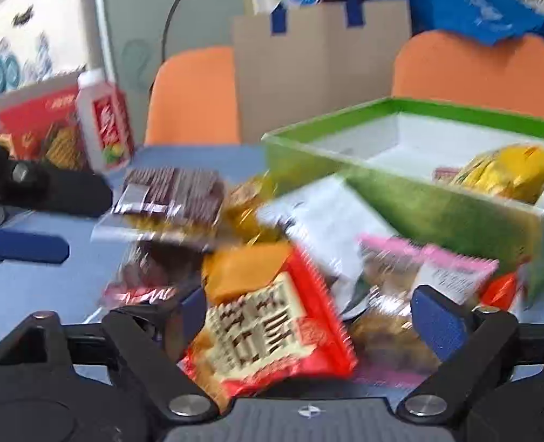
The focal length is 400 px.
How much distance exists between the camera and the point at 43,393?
0.185 feet

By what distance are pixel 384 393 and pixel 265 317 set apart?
0.070 m

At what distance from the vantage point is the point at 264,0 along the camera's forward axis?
0.985m

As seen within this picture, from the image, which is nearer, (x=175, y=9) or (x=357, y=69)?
(x=357, y=69)

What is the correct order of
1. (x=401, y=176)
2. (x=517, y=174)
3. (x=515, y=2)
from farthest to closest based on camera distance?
1. (x=515, y=2)
2. (x=401, y=176)
3. (x=517, y=174)

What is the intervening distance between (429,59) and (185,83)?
0.658 m

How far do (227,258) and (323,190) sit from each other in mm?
82

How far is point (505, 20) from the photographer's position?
64.0cm

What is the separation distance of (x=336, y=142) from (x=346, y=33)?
465mm

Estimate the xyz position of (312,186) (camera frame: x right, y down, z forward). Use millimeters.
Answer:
(29, -25, 287)

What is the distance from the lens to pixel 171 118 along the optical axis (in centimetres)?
106.7

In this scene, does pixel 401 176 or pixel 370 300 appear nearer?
pixel 370 300

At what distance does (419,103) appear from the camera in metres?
0.439

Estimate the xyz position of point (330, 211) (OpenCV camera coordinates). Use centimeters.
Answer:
(3.8, -0.6, 26.1)

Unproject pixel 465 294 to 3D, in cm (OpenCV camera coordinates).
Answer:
(9.0, 3.6, 17.1)

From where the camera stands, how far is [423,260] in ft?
0.621

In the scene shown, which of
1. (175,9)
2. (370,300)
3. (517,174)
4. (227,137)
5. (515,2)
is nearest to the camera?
(370,300)

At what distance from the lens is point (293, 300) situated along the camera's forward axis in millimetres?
191

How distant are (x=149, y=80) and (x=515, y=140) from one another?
133.5cm

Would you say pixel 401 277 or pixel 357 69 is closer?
pixel 401 277

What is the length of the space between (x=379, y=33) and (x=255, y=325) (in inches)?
29.35

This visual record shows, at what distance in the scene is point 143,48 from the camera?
4.381 feet

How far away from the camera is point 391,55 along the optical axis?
75.7cm
